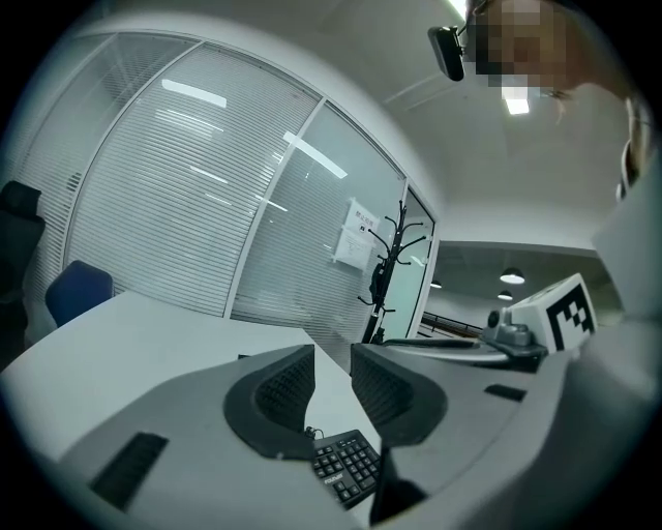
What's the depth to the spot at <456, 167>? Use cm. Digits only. 196
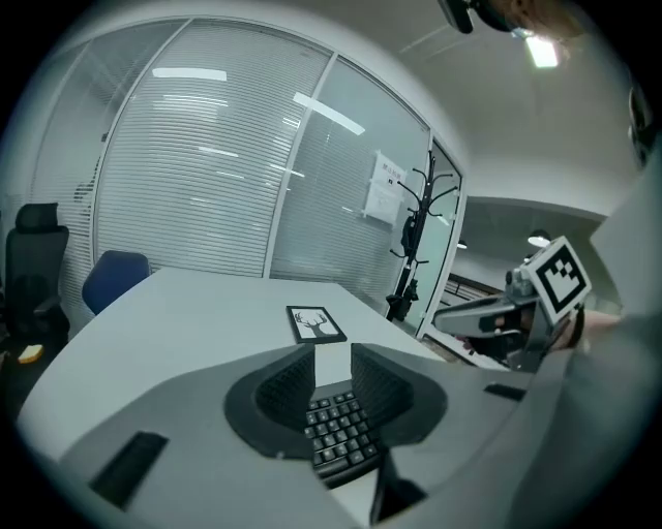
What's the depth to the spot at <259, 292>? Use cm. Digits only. 61
